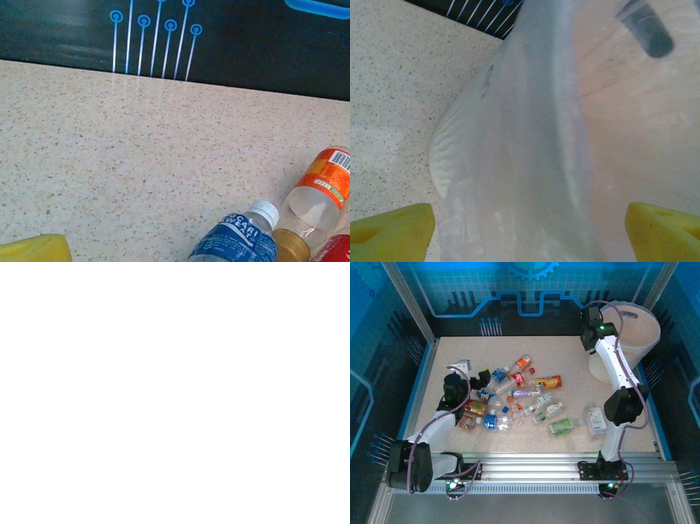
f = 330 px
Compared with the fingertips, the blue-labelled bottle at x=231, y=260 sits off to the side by 0.003m to the right.
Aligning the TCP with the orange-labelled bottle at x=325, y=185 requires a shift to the right.
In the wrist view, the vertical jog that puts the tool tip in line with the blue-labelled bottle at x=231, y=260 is 0.118m down.
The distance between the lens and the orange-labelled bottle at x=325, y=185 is 0.327m.
